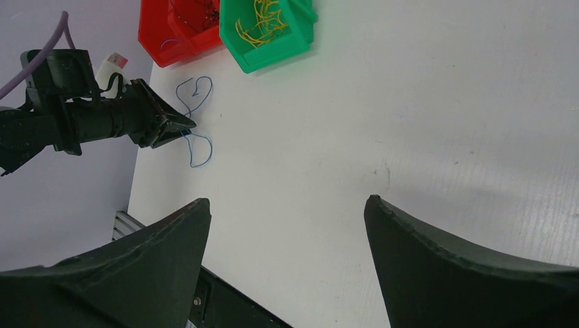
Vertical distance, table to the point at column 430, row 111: 0.0 inches
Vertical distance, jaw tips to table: 8.7 inches
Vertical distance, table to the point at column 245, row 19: 1.5 inches
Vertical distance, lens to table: 13.4 inches
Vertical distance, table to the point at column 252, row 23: 0.9 inches
